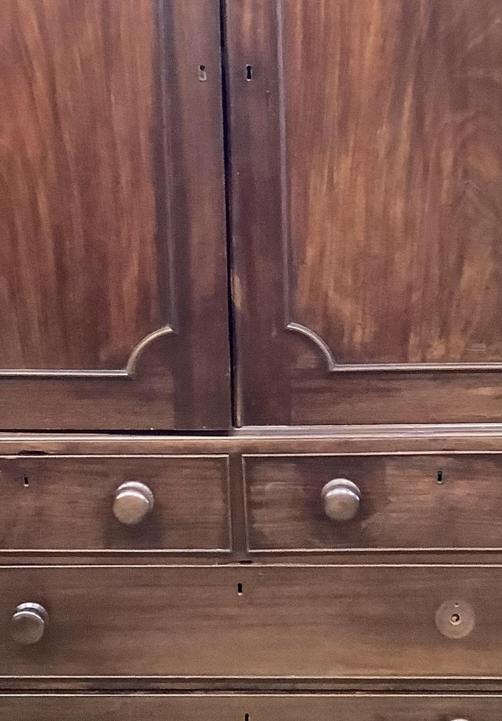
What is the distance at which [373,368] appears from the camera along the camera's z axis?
1.78 m

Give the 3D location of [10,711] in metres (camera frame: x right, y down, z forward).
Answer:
(-0.37, 0.53, 1.90)

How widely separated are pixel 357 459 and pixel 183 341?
1.01 ft

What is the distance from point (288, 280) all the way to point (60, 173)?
36cm

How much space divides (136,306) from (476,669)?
736 mm

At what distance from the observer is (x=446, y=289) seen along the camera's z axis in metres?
1.75

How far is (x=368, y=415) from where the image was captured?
1.80 m

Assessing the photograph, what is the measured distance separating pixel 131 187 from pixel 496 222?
1.73ft

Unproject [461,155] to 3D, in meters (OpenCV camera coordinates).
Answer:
(0.30, -0.29, 1.71)

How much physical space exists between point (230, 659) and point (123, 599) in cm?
18

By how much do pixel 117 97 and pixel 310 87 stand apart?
276mm

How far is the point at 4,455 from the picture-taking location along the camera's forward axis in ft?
5.96

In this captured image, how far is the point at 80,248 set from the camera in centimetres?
176

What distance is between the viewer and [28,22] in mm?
1683

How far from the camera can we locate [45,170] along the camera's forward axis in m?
1.73

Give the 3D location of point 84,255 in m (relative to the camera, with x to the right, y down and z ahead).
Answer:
(-0.24, -0.15, 1.76)

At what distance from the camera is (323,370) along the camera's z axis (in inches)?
70.2

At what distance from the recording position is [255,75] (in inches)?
66.3
